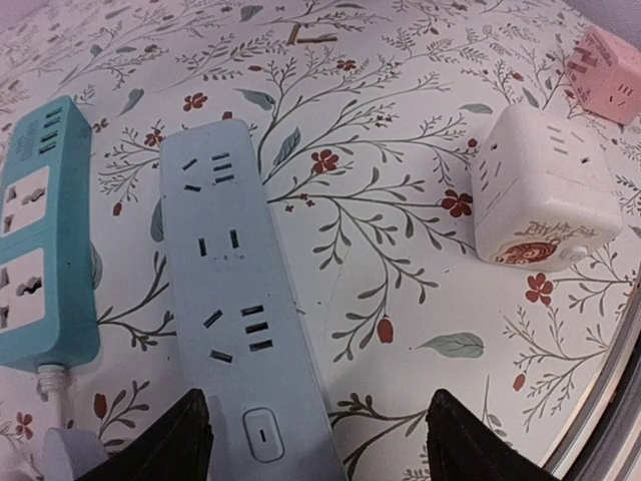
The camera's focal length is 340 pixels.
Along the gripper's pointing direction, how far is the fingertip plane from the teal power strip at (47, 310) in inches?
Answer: 0.9 inches
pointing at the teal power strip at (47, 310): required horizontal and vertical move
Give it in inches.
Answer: 4.4 inches to the left, 0.5 inches up
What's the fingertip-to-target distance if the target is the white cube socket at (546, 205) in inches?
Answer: 4.2 inches
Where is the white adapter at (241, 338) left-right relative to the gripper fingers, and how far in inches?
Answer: 1.0 inches to the left
